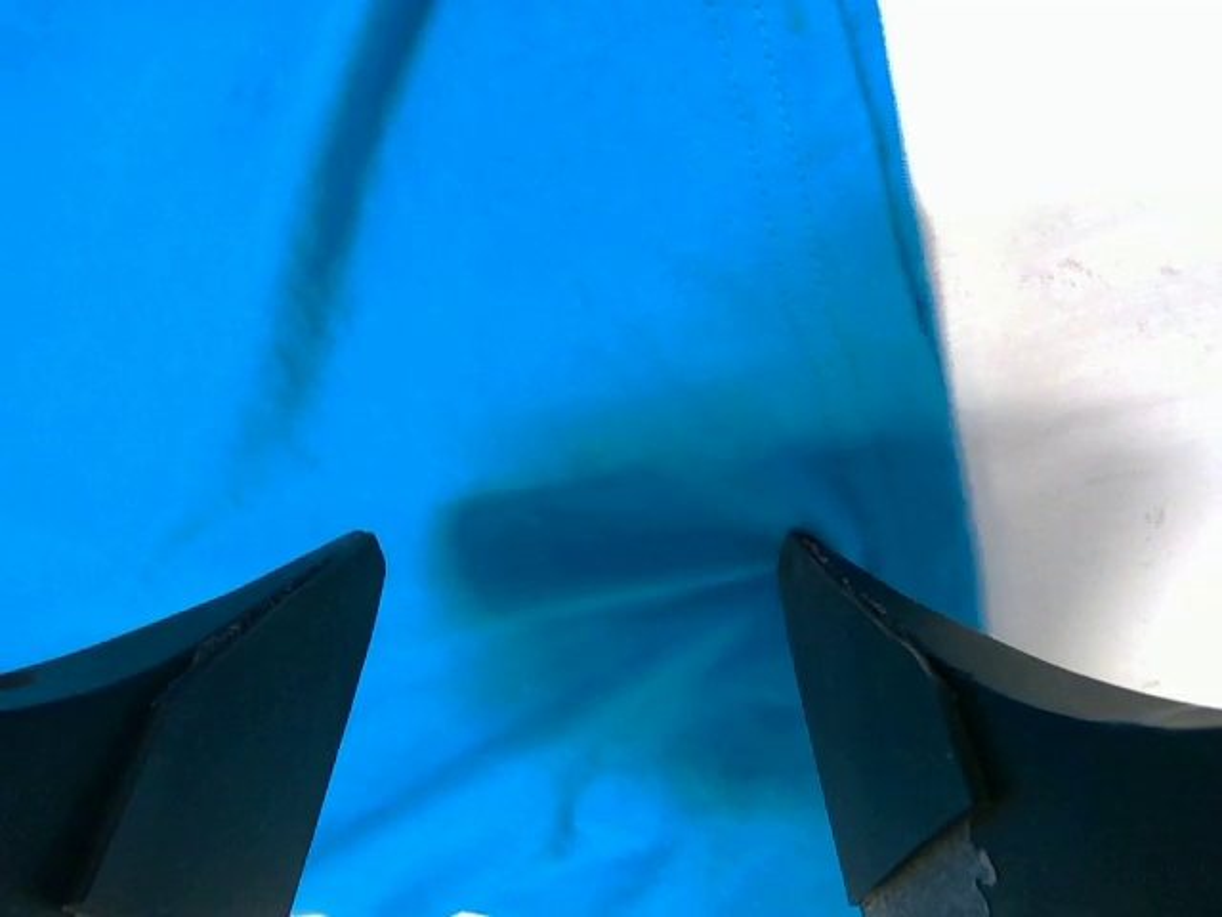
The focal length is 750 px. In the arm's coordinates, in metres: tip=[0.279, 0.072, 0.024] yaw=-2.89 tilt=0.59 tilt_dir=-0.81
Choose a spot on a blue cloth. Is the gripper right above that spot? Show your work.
Blue cloth: pixel (573, 287)
Spot straight below the gripper: (602, 524)
Error right in the picture ≈ -0.006 m
Error up in the picture ≈ 0.050 m
Picture right, in the arm's axes = (cos(yaw), sin(yaw)) = (cos(-2.89), sin(-2.89)) = (-0.969, -0.249)
Picture up, in the arm's axes = (-sin(yaw), cos(yaw)) = (0.249, -0.969)
Move = error right * picture right + error up * picture up = -0.006 * (-0.969, -0.249) + 0.050 * (0.249, -0.969) = (0.018, -0.047) m
Goal = tip + move = (0.279, 0.072) + (0.018, -0.047) = (0.297, 0.025) m
Distance to move = sqrt(0.018^2 + (-0.047)^2) = 0.050 m
Lined up (within 0.02 m)? 0.050 >= 0.02, so no
